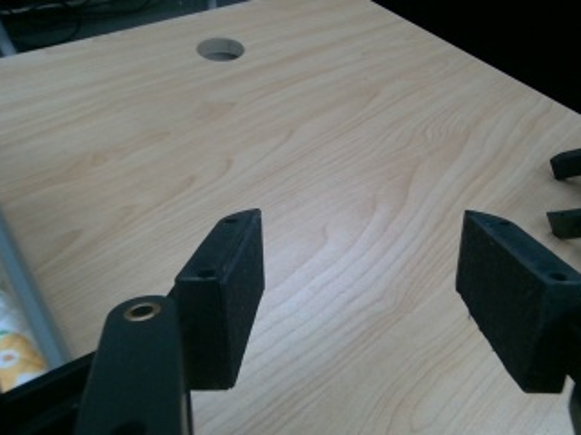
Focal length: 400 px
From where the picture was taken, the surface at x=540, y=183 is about 324 millimetres away.
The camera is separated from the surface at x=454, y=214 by 296 millimetres.
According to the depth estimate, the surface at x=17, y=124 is 332 millimetres from the camera.
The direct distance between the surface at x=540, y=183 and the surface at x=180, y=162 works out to 302 millimetres.
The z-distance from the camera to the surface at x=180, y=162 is 315 millimetres.
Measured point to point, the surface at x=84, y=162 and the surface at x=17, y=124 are 74 millimetres apart.
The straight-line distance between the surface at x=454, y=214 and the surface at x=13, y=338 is 280 millimetres.
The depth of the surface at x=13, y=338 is 189 millimetres.
